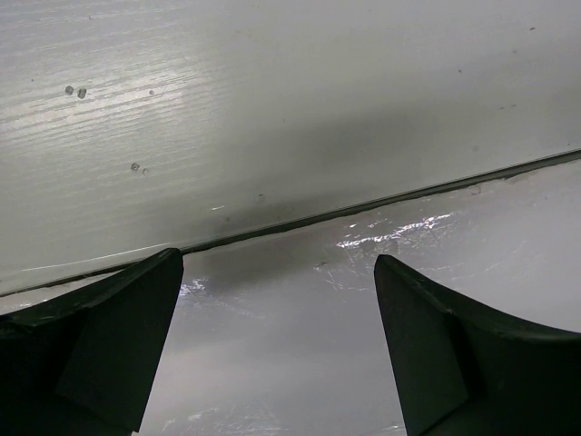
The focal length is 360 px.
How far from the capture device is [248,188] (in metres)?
0.18

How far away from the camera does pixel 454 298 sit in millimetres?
95

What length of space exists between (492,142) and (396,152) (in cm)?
5.7

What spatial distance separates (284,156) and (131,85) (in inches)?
3.05

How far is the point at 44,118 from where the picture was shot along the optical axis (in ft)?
0.52

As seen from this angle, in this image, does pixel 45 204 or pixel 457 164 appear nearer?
pixel 45 204

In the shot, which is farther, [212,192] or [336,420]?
[336,420]

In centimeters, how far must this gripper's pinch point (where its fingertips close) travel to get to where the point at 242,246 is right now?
4.0

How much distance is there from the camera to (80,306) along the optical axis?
0.279 ft

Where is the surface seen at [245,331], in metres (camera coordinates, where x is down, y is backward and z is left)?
(0.060, -0.195, 0.025)

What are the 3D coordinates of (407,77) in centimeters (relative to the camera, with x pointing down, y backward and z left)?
(-7.3, -18.0, -5.9)

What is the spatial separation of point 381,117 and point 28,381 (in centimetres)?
17.3

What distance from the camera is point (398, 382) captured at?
0.386 ft

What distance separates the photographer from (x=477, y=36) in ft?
0.59

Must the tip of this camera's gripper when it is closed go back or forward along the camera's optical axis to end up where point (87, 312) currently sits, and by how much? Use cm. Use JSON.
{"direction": "back", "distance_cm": 6.6}

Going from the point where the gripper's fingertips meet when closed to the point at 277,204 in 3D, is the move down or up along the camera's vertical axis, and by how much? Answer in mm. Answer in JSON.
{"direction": "up", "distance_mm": 25}

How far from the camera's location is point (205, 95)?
0.547 feet

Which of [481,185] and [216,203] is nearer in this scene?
[216,203]

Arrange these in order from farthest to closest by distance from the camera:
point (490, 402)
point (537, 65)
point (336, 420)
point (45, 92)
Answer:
1. point (336, 420)
2. point (537, 65)
3. point (45, 92)
4. point (490, 402)

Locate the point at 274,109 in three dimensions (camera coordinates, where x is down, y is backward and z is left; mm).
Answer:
(-54, -173, 8)

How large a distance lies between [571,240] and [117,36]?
0.895 feet

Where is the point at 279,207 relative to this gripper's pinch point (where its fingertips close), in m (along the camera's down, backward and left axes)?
(-0.024, -0.035, 0.000)

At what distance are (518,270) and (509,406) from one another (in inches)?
7.30

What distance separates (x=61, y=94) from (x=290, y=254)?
0.13 metres

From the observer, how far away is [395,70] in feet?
0.59

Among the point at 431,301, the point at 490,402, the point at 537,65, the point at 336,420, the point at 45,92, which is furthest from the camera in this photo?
the point at 336,420

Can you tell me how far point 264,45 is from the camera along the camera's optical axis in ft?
0.55
